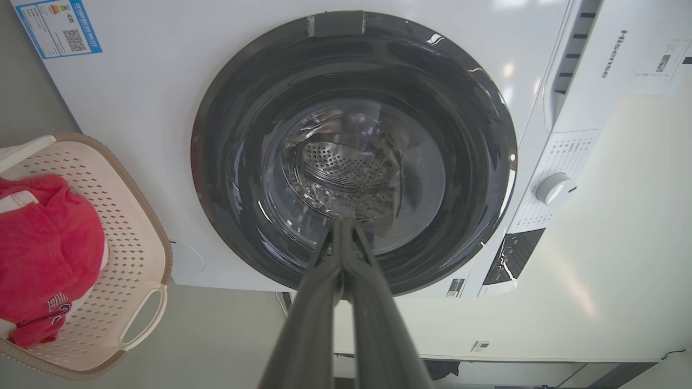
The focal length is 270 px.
- the basket depth estimate: 429 mm.
- the point at (621, 205) distance from viewpoint: 462 mm.
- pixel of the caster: Not visible.
- the point at (125, 257) depth estimate: 438 mm.
